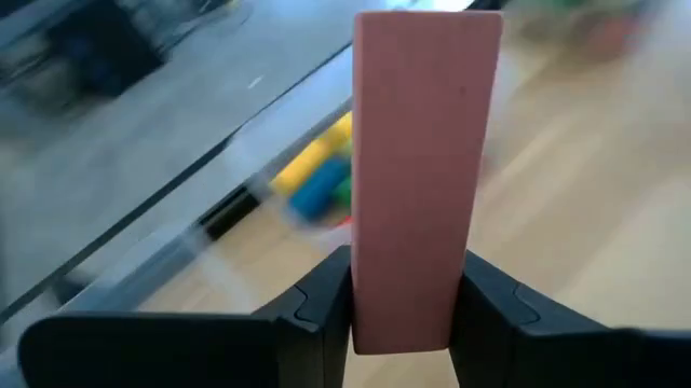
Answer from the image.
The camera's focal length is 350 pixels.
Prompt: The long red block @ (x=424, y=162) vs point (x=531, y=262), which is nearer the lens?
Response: the long red block @ (x=424, y=162)

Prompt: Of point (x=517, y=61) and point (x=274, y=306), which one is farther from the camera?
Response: point (x=517, y=61)

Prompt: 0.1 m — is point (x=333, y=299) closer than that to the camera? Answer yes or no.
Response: yes

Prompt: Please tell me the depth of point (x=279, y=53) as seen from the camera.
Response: approx. 2.105 m

